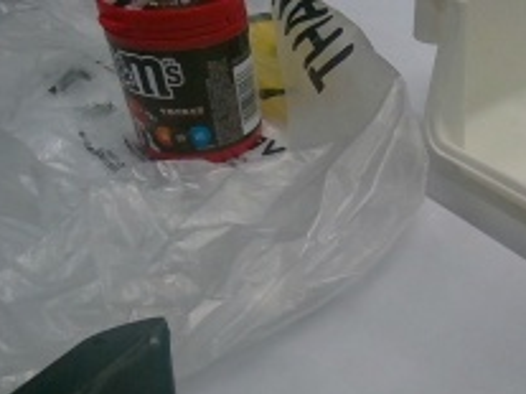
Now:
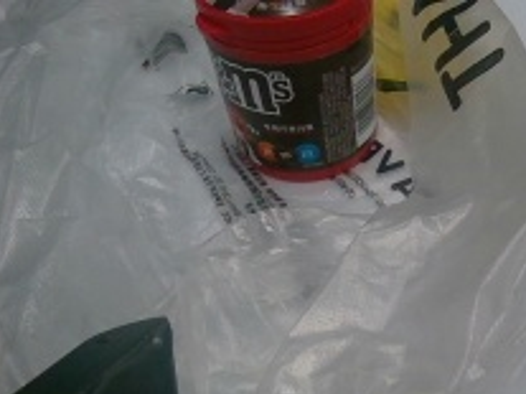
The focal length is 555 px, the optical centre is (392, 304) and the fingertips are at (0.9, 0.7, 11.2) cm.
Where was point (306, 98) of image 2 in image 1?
[195, 82]
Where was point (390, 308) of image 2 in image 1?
[265, 210]
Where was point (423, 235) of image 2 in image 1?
[292, 164]
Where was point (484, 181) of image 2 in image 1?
[341, 132]
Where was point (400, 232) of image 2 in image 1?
[273, 163]
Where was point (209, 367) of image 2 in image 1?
[111, 259]
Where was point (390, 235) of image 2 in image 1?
[265, 165]
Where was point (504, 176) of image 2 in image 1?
[356, 126]
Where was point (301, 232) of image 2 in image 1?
[192, 178]
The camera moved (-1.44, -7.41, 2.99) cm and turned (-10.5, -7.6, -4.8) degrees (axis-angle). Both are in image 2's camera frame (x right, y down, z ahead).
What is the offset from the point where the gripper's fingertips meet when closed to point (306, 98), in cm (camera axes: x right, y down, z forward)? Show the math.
Match in image 1: (195, 82)
Lens distortion: small
Corrected for the turn = (195, 82) rotated by (10.5, 7.6, 4.8) degrees = (284, -50)
Disparity in y = -50 - 98 = -148 px
Pixels from centre = -50 - 304 = -354 px
Depth = (focal length × move down - pixels from centre × move ahead) / disparity = (555 × (-7.41) - (-354) × 2.99) / (-148) = (-4112.55 - (-1058.46)) / (-148) = -3054.09 / (-148) = 20.6 cm
Right of the camera = (x - centre x) × depth / focal length = (306 - 392) × 20.6 / 555 = -3.2 cm
Down from the camera = (y - centre y) × depth / focal length = (98 - 304) × 20.6 / 555 = -7.6 cm
From the fingertips = (right, down, depth) - fingertips = (-3.2, -7.6, 20.6) - (0.9, 0.7, 11.2) = (-4.1, -8.3, 9.4) cm
Between the fingers? no
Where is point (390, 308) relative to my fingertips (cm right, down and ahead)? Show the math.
Match in image 1: (265, 210)
Lens distortion: small
Corrected for the turn = (265, 210) rotated by (10.5, 7.6, 4.8) degrees = (349, 96)
Disparity in y = 96 - 308 = -212 px
Pixels from centre = 96 - 304 = -208 px
Depth = (focal length × move down - pixels from centre × move ahead) / disparity = (555 × (-7.41) - (-208) × 2.99) / (-212) = (-4112.55 - (-621.92)) / (-212) = -3490.63 / (-212) = 16.5 cm
Right of the camera = (x - centre x) × depth / focal length = (390 - 392) × 16.5 / 555 = -0.1 cm
Down from the camera = (y - centre y) × depth / focal length = (308 - 304) × 16.5 / 555 = 0.1 cm
From the fingertips = (right, down, depth) - fingertips = (-0.1, 0.1, 16.5) - (0.9, 0.7, 11.2) = (-1.0, -0.6, 5.3) cm
Between the fingers? no
